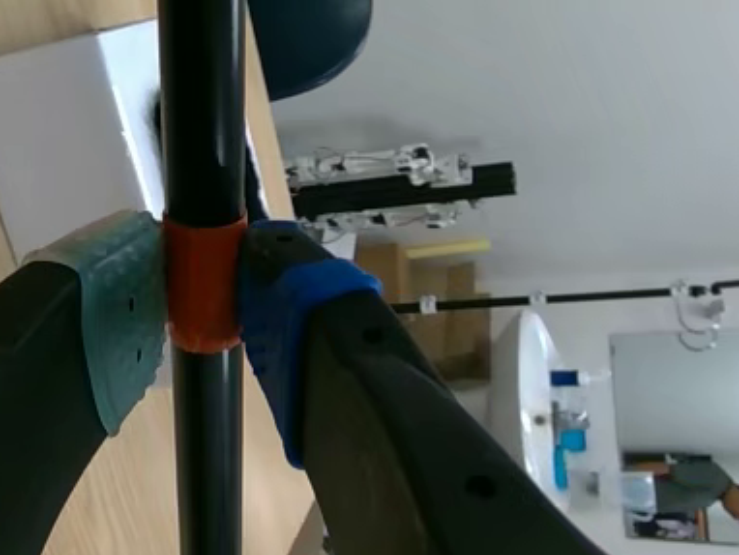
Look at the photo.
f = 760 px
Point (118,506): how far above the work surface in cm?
0.0
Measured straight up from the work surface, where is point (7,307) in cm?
17.9
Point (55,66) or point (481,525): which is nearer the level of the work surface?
point (55,66)
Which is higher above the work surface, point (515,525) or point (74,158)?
point (515,525)
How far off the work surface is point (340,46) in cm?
5.1
